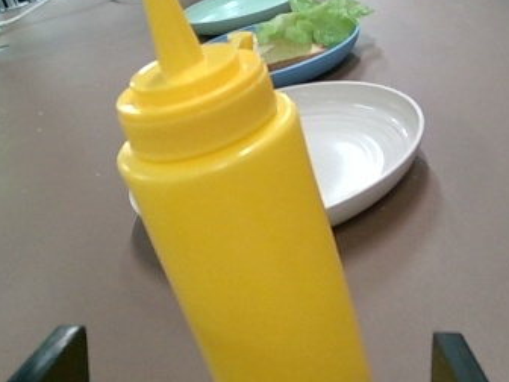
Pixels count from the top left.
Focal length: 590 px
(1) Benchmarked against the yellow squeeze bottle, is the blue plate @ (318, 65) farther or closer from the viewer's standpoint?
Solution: farther
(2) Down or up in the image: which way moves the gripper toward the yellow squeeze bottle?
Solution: up
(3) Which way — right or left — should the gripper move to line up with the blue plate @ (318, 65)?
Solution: right
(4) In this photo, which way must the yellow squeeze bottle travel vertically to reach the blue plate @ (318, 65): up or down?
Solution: up
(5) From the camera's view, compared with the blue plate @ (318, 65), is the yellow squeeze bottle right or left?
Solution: left
